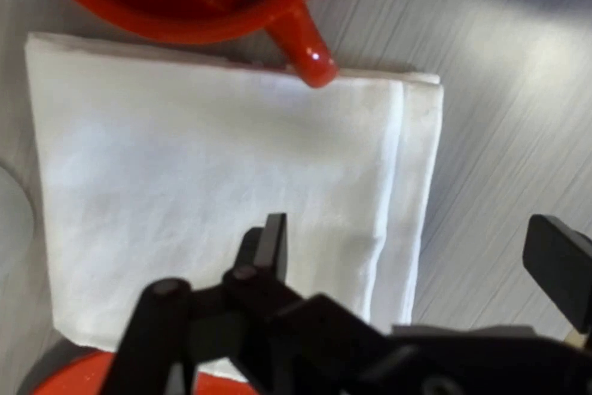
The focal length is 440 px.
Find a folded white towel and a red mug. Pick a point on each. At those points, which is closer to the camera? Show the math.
Folded white towel: at (207, 161), depth ~ 18.7 cm
Red mug: at (195, 27), depth ~ 13.1 cm
Compare the depths: 13.1 < 18.7
Closer to the camera: red mug
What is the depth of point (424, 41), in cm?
18.5
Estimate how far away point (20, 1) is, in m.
0.19
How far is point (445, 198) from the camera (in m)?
0.21
